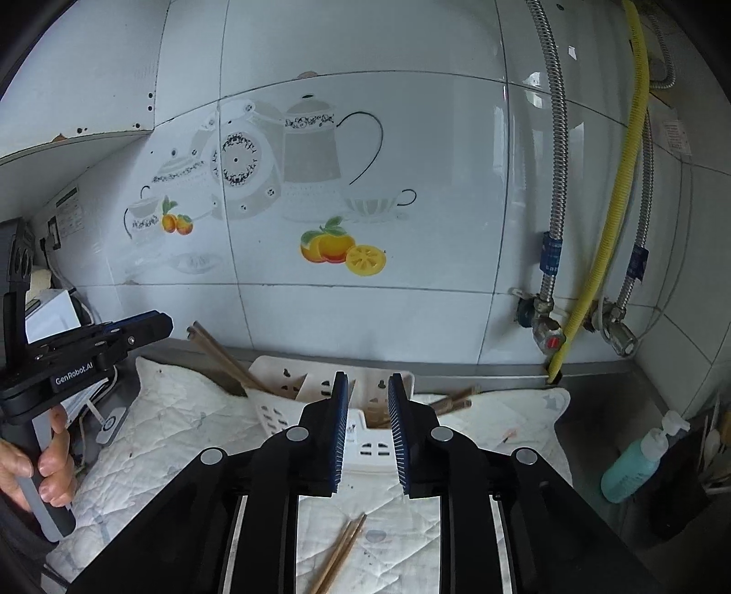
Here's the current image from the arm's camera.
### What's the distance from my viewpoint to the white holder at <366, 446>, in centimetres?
Approximately 30.7 centimetres.

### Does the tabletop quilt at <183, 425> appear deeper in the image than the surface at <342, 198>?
Yes.

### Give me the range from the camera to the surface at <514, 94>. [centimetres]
Approximately 20.1 centimetres.

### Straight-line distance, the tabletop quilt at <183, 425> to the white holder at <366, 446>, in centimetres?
Approximately 32.9 centimetres.

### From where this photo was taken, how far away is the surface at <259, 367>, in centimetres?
Approximately 34.0 centimetres.

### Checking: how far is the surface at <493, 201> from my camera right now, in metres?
Approximately 0.266 metres.

